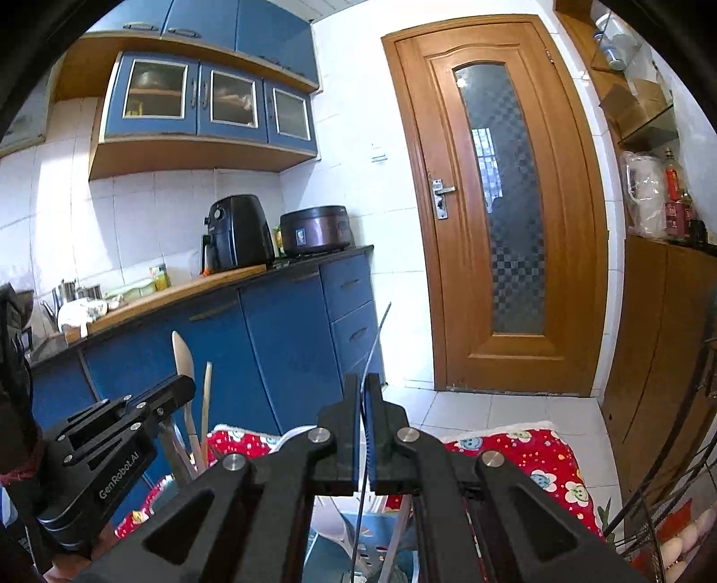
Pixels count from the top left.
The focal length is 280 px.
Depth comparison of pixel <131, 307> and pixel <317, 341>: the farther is pixel <317, 341>.
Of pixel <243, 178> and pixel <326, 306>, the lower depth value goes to pixel <326, 306>.
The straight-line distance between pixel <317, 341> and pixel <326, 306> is 14 cm.
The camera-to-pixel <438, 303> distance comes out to 126 cm.
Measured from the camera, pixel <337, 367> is 114 cm away.
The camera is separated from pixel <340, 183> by 131 cm.
